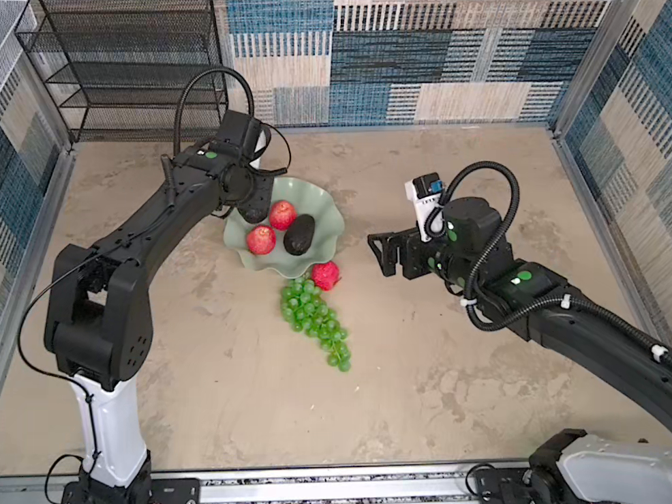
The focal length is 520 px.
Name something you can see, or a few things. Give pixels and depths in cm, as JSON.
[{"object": "green fake grape bunch", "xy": [302, 305], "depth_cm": 90.3}, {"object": "small red fake peach", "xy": [326, 275], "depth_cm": 93.7}, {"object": "dark avocado near grapes", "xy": [298, 237], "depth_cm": 98.9}, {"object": "black wire mesh shelf", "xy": [118, 63], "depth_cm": 112.6}, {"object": "green wavy fruit bowl", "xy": [307, 198], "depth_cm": 104.7}]
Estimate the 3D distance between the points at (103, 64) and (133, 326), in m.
0.771
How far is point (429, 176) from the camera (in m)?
0.734
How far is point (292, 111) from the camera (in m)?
1.239
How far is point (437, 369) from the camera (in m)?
0.878
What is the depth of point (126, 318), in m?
0.498
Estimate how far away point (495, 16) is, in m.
1.056
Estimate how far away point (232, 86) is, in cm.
117.3
